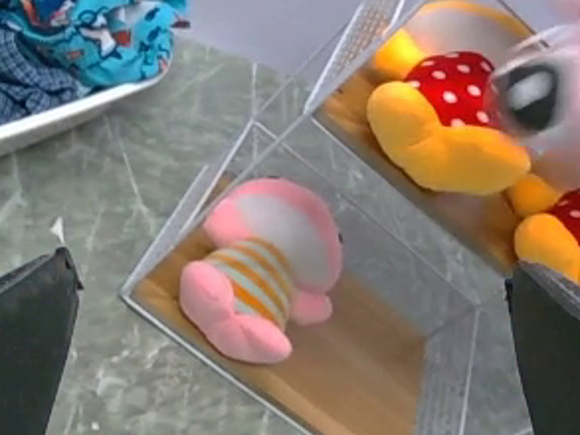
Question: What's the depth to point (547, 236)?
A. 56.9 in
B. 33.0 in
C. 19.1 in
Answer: C. 19.1 in

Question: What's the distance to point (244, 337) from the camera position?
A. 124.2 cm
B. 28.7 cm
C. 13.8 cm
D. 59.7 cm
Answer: D. 59.7 cm

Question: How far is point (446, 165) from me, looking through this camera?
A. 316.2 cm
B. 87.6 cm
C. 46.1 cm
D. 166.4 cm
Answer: C. 46.1 cm

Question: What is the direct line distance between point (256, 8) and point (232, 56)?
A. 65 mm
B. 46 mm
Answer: A. 65 mm

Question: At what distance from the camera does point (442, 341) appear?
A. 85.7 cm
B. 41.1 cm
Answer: A. 85.7 cm

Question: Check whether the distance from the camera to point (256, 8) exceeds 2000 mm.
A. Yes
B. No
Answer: B. No

